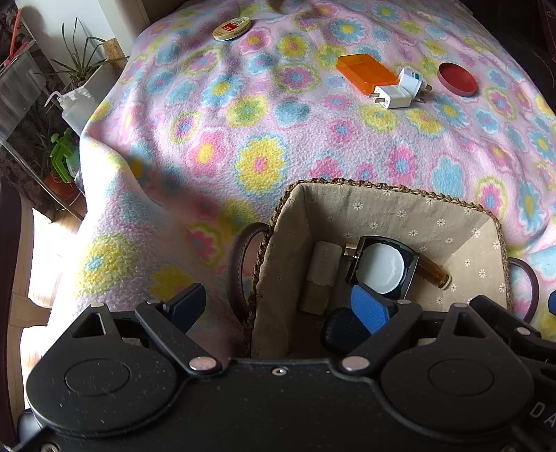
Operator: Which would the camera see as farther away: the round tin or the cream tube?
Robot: round tin
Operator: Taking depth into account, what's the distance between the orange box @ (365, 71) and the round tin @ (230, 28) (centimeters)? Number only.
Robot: 25.7
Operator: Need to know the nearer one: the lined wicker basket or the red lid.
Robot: lined wicker basket
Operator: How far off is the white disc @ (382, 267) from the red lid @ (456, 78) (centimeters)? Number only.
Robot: 35.6
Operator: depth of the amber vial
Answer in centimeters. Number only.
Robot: 25.6
